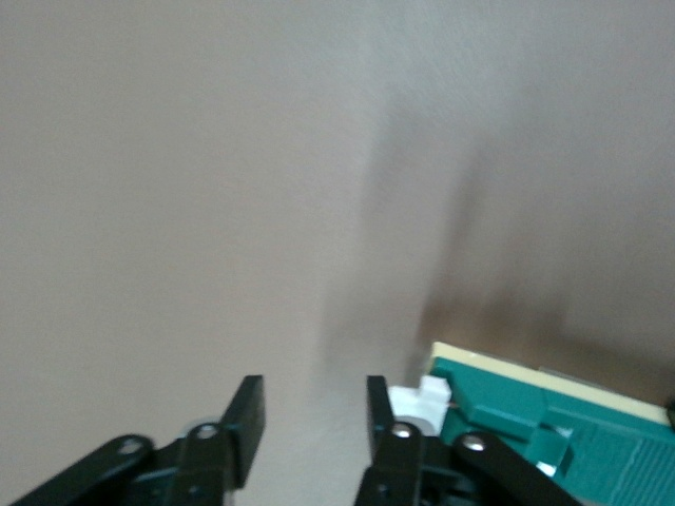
Q1. Looking at this photo, is the surface at (x=290, y=294) farther from the camera than the surface at (x=57, y=226)? Write 1 for yes and 0 for no.
A1. 0

Q2. Let me check the distance from the surface at (x=603, y=417) to the surface at (x=544, y=431). Report lengths in m.
A2. Approx. 0.026 m.

Q3. please estimate depth for the surface at (x=449, y=40)
Report lengths in m.
A3. Approx. 0.179 m.

Q4. What's the distance from my viewpoint to the surface at (x=603, y=417)? Report lengths in m.
A4. Approx. 0.177 m.

Q5. Please report the distance between the lens and the surface at (x=539, y=388). Report lengths in m.
A5. Approx. 0.189 m.

Q6. What's the camera depth reading for the surface at (x=544, y=431)? Report lengths in m.
A6. Approx. 0.180 m.

